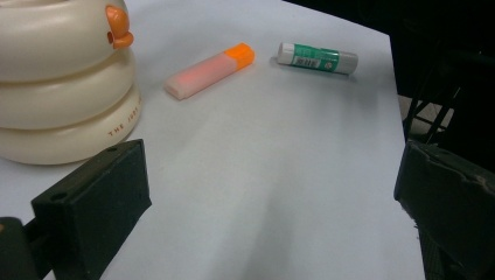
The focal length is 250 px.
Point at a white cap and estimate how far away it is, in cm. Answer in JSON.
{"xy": [286, 54], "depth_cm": 30.3}
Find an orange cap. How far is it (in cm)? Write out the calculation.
Pixel: (242, 55)
Edge pixels: (234, 46), (249, 65)
Size in pixels = √((249 - 234)² + (65 - 46)²) = 24 px
Physical size ≈ 2.6 cm
Depth = focal length · physical size / size in pixels = 250 · 2.6 / 24 = 27.1 cm
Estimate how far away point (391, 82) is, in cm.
33.7
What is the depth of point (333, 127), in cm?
25.0
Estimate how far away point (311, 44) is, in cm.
36.9
